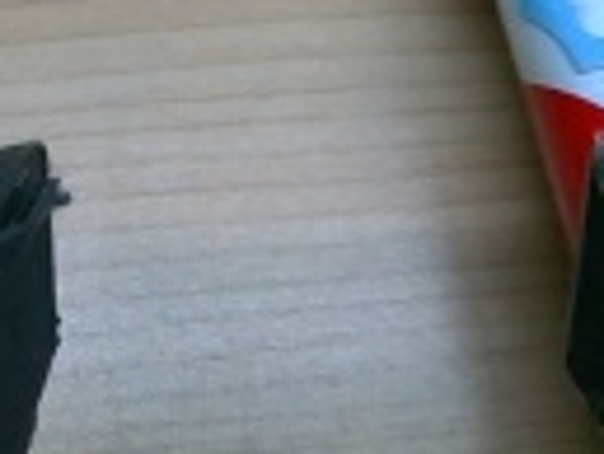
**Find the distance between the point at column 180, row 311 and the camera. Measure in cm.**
approximately 13.9 centimeters

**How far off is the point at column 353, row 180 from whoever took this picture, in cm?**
approximately 15.3 centimeters

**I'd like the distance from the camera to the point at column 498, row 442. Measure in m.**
approximately 0.136 meters

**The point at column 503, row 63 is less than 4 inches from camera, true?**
no

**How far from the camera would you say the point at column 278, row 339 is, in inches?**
approximately 5.5 inches

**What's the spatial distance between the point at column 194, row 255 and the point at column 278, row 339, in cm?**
approximately 1.7 centimeters

